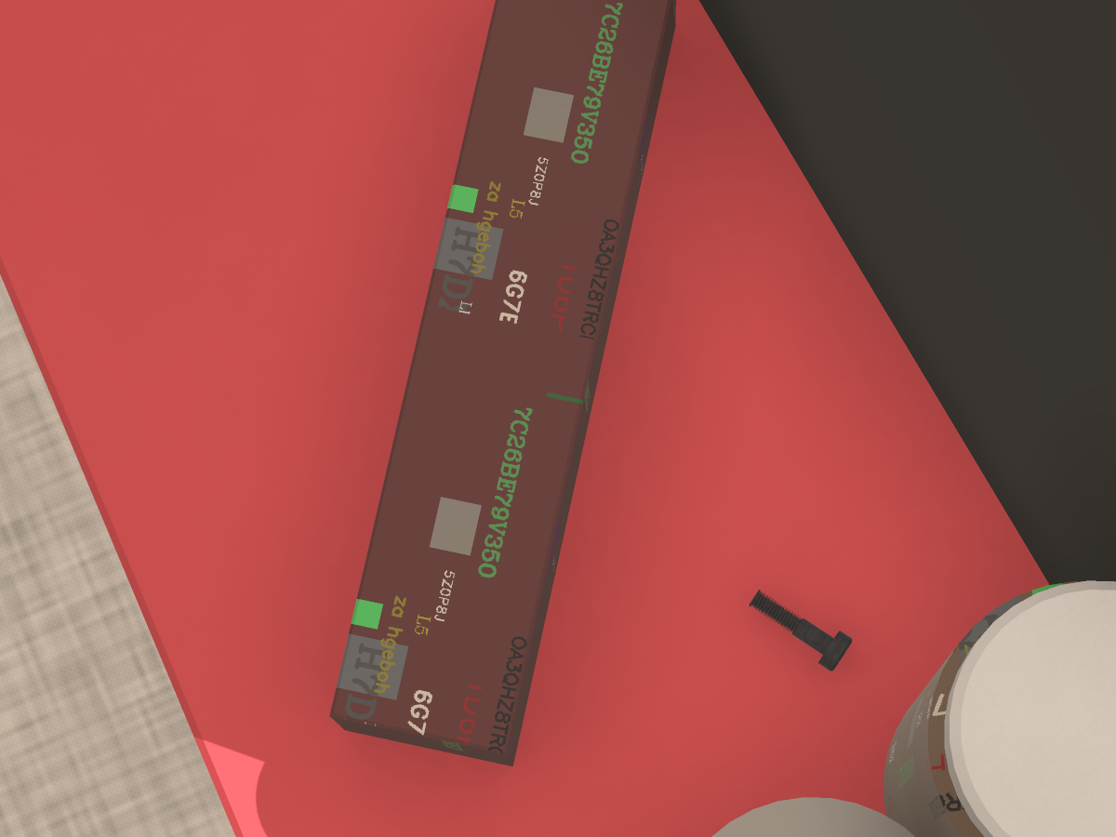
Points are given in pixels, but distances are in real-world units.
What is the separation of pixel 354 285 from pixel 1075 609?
0.783 ft

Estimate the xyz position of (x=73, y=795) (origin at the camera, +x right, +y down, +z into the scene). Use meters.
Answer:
(-0.213, 0.166, 1.330)

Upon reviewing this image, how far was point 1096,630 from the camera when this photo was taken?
0.577 meters

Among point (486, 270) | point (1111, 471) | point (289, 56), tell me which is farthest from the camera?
point (289, 56)

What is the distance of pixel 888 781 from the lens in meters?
0.700

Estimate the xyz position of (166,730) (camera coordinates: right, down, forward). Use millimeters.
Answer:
(-173, 138, 1334)

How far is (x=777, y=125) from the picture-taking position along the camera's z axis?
0.751m

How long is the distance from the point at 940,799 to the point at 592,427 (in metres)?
0.179

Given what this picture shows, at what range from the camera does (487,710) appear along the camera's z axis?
69.3 centimetres

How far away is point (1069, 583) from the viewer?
599 millimetres

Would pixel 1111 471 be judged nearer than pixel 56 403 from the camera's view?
Yes

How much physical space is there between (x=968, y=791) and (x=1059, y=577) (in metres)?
0.150

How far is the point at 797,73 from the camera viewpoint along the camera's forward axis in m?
0.696

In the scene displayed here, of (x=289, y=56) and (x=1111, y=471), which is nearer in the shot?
(x=1111, y=471)

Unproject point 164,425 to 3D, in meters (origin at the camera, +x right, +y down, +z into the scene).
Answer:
(-0.097, 0.002, 0.745)

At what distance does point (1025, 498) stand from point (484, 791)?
5.77 inches

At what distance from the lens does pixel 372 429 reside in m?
0.743

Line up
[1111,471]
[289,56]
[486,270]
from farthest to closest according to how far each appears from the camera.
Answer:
1. [289,56]
2. [486,270]
3. [1111,471]

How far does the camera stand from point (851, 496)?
0.736 metres

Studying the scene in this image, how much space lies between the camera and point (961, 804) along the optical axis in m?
0.589

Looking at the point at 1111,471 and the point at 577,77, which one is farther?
the point at 577,77

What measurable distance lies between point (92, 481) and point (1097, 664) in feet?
0.907

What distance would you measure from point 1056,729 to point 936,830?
0.057m
